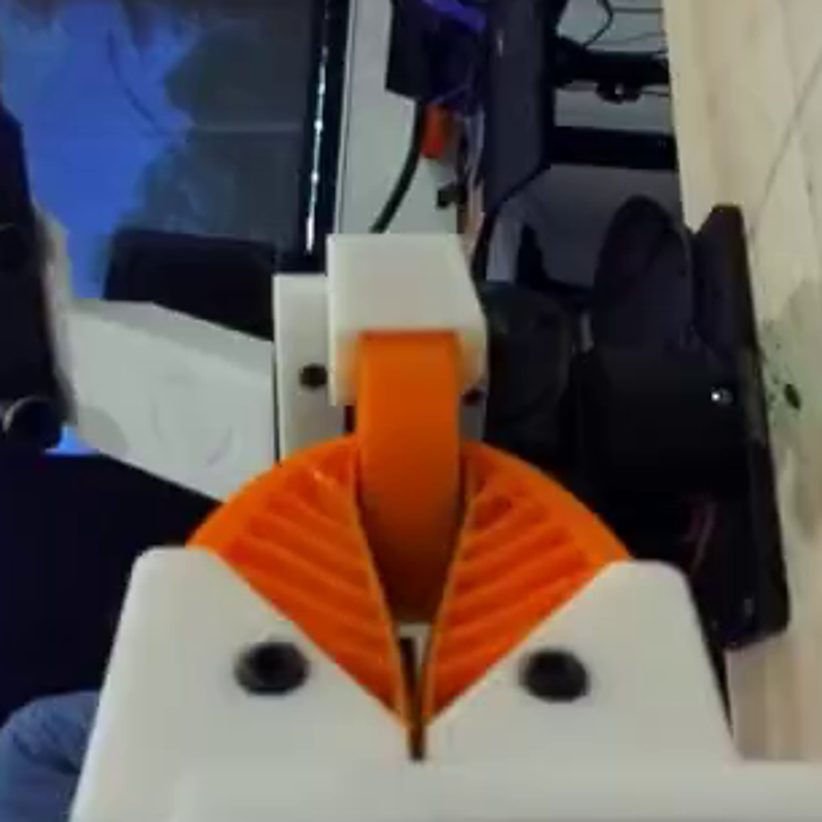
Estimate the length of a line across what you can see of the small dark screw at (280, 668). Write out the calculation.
Real size ~ 1.0 cm
Edge pixels: (235, 668), (307, 668)
Size in pixels = 307 - 235 = 72 px
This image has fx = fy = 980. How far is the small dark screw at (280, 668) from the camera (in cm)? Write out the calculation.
Distance from the camera = focal length * real size / size in pixels = 980 * 1.0 / 72 = 13.6 cm
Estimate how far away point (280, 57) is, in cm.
245.7
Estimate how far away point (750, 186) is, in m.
0.45
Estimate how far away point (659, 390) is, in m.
0.42
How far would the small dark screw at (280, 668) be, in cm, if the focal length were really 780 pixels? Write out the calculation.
Distance from the camera = focal length * real size / size in pixels = 780 * 1.0 / 72 = 10.8 cm
